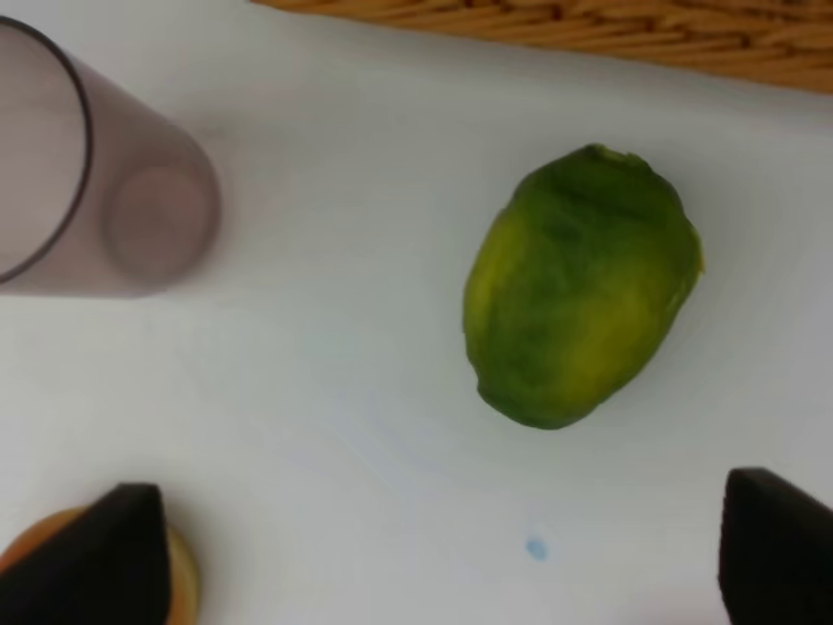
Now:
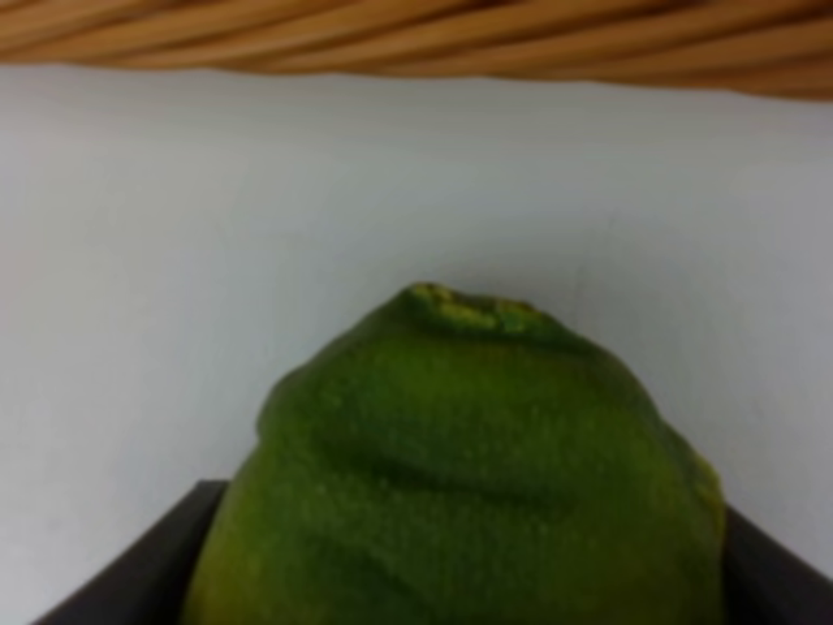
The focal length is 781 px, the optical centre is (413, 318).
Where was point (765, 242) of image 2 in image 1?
[708, 144]
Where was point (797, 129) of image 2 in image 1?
[733, 94]
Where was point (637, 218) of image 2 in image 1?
[648, 126]
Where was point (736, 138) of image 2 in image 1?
[702, 95]
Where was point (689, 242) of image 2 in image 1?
[671, 140]
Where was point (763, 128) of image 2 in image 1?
[717, 92]
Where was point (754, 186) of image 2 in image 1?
[707, 118]
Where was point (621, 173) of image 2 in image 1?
[644, 105]
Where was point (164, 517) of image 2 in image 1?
on the gripper
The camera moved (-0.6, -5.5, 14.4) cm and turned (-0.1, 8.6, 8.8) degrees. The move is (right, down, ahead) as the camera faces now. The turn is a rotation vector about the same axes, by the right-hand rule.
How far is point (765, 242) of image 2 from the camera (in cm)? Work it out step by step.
Same point in image 1: (708, 144)
Lens distortion: small
With the camera's turn undone = (708, 144) rotated by (0.1, -8.6, -8.8) degrees = (552, 117)
Parallax in x = 552 - 765 = -213 px
Pixels from centre = 552 - 413 = 139 px
Depth = (focal length · move right - pixels from centre · move ahead) / parallax = (781 · (-0.6) - 139 · 14.4) / (-213) = (-468.6 - 2001.6) / (-213) = -2470.2 / (-213) = 11.6 cm
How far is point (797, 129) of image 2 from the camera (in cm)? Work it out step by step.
Same point in image 1: (733, 94)
Lens distortion: small
With the camera's turn undone = (733, 94) rotated by (0.1, -8.6, -8.8) degrees = (568, 67)
Parallax in x = 568 - 797 = -229 px
Pixels from centre = 568 - 413 = 155 px
Depth = (focal length · move right - pixels from centre · move ahead) / parallax = (781 · (-0.6) - 155 · 14.4) / (-229) = (-468.6 - 2232) / (-229) = -2700.6 / (-229) = 11.8 cm
